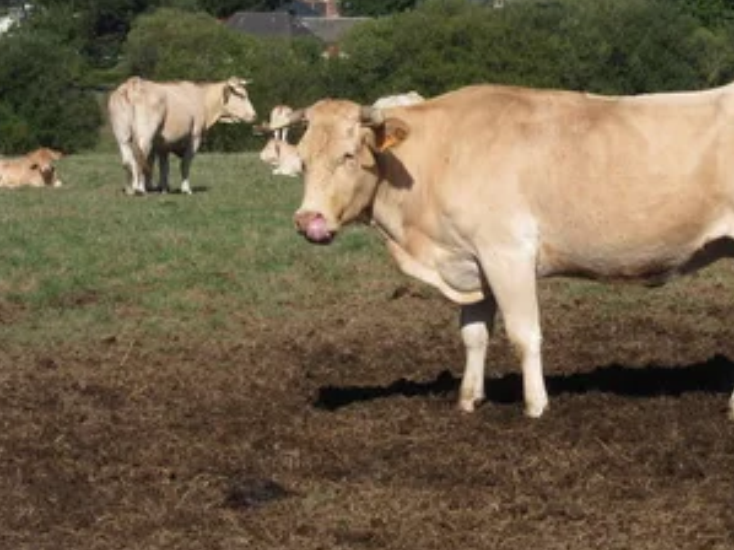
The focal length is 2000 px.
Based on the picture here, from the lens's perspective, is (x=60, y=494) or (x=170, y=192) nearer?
(x=60, y=494)

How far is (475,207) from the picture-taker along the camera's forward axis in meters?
12.3

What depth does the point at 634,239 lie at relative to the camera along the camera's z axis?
39.7ft

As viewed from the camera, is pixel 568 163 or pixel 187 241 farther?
pixel 187 241

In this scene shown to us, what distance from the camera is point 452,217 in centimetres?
1237

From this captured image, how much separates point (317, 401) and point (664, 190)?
110 inches

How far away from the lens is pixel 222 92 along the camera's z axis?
30.7m

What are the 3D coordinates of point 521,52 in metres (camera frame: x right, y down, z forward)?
(5.70, -8.20, 73.43)

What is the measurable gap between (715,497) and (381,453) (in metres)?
2.17

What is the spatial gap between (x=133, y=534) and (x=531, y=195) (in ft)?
12.1

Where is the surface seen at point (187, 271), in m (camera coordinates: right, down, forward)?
(-1.67, -0.04, 18.91)

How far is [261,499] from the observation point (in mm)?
10401

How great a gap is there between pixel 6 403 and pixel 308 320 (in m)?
4.06

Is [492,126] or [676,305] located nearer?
[492,126]

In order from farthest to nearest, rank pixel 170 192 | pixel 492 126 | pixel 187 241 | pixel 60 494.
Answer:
pixel 170 192, pixel 187 241, pixel 492 126, pixel 60 494

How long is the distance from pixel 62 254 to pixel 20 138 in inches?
1782

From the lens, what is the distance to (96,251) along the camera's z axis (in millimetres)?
19981

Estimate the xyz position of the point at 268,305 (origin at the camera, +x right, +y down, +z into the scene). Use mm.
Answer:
(-852, 265, 17547)

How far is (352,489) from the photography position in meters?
10.5

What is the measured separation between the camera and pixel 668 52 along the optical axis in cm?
7801

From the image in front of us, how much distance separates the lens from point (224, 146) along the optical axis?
5770 cm

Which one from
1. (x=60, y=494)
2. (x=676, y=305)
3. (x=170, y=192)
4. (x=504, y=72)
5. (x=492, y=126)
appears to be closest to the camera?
(x=60, y=494)

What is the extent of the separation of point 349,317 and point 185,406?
4.00 metres
